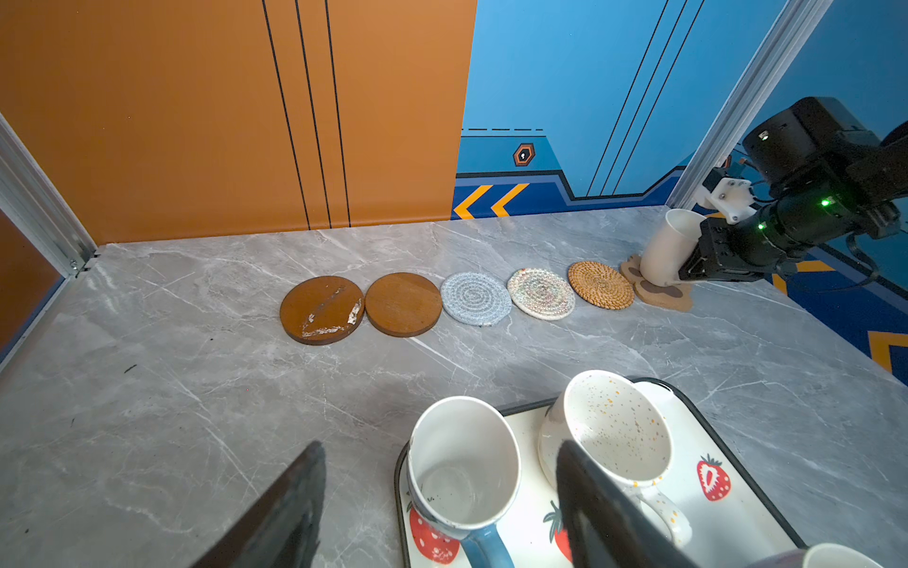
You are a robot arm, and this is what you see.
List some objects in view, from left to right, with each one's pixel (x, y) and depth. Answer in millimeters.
brown wooden coaster: [325, 310], 428 mm
brown wooden coaster: [402, 305], 448 mm
light blue woven coaster: [480, 299], 478 mm
white woven coaster: [541, 293], 500 mm
brown flower-shaped coaster: [598, 284], 534 mm
brown flower-shaped coaster: [677, 297], 526 mm
white strawberry tray: [734, 524], 306 mm

